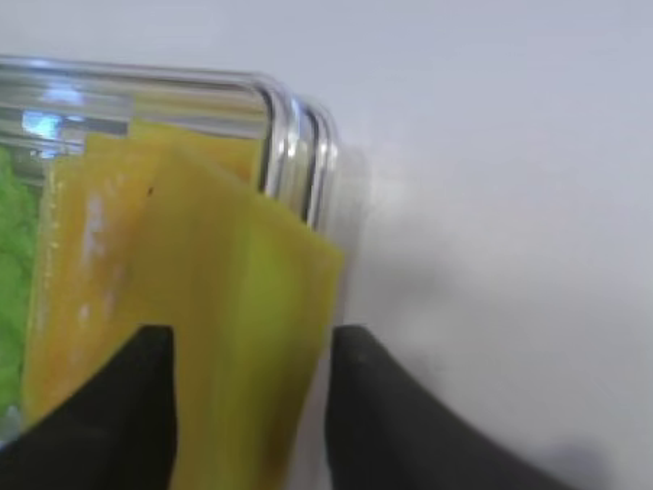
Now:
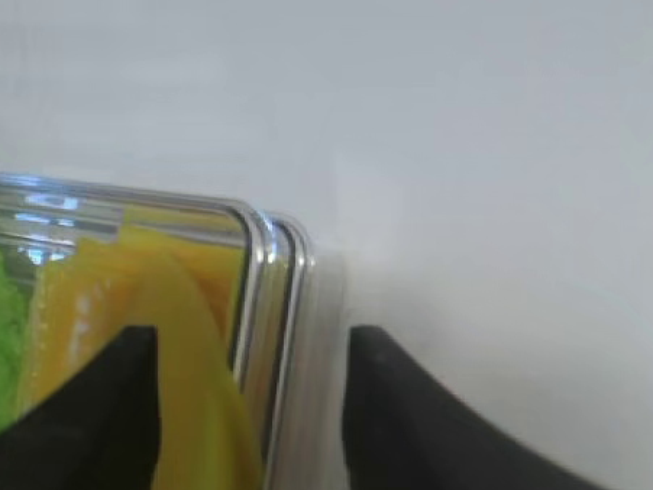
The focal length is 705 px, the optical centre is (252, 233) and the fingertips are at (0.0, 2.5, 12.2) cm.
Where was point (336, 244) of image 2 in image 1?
[356, 139]
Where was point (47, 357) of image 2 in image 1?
[59, 256]
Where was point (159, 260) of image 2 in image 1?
[174, 157]
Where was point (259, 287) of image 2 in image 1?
[281, 172]
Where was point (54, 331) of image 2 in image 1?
[66, 230]
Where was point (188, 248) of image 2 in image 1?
[204, 144]
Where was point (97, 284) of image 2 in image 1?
[109, 181]
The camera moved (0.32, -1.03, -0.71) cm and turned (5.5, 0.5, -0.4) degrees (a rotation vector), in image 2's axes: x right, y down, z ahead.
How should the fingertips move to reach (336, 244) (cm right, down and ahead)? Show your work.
In image 1: (356, 139)
Lens distortion: small
With the camera's turn undone = (356, 139) rotated by (-5.5, -0.5, 0.4) degrees = (349, 208)
Parallax in y = 208 - 244 = -36 px
Pixels from centre = 208 - 233 = -25 px
Depth = (focal length * move down - pixels from centre * move ahead) / parallax = (705 * (-1.03) - (-25) * (-0.71)) / (-36) = (-726.15 - 17.75) / (-36) = -743.9 / (-36) = 20.7 cm
Right of the camera = (x - centre x) * depth / focal length = (336 - 252) * 20.7 / 705 = 2.5 cm
Down from the camera = (y - centre y) * depth / focal length = (244 - 233) * 20.7 / 705 = 0.3 cm
Offset = (right, down, depth) - fingertips = (2.5, 0.3, 20.7) - (0.0, 2.5, 12.2) = (2.5, -2.2, 8.5) cm
Between the fingers? no
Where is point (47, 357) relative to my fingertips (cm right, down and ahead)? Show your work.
In image 1: (59, 256)
Lens distortion: small
With the camera's turn undone = (59, 256) rotated by (-5.5, -0.5, 0.4) degrees = (50, 323)
Parallax in y = 323 - 357 = -34 px
Pixels from centre = 323 - 233 = 90 px
Depth = (focal length * move down - pixels from centre * move ahead) / parallax = (705 * (-1.03) - 90 * (-0.71)) / (-34) = (-726.15 - (-63.9)) / (-34) = -662.25 / (-34) = 19.5 cm
Right of the camera = (x - centre x) * depth / focal length = (47 - 252) * 19.5 / 705 = -5.7 cm
Down from the camera = (y - centre y) * depth / focal length = (357 - 233) * 19.5 / 705 = 3.4 cm
Offset = (right, down, depth) - fingertips = (-5.7, 3.4, 19.5) - (0.0, 2.5, 12.2) = (-5.7, 0.9, 7.3) cm
Between the fingers? no
